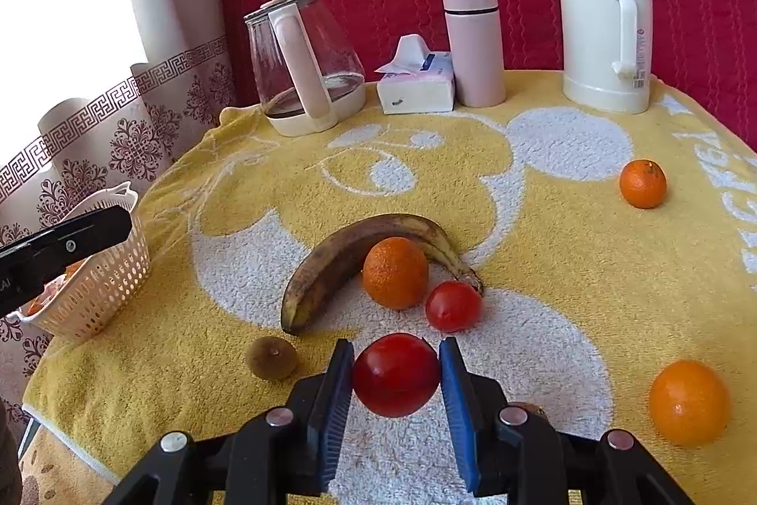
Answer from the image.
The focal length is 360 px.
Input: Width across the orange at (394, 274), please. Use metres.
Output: Probably around 0.037 metres.
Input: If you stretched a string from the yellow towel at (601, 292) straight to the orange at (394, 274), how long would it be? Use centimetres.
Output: They're about 12.4 centimetres apart.
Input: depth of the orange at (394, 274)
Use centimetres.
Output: 19.2 centimetres, roughly.
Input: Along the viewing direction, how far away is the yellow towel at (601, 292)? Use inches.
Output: Around 7.4 inches.
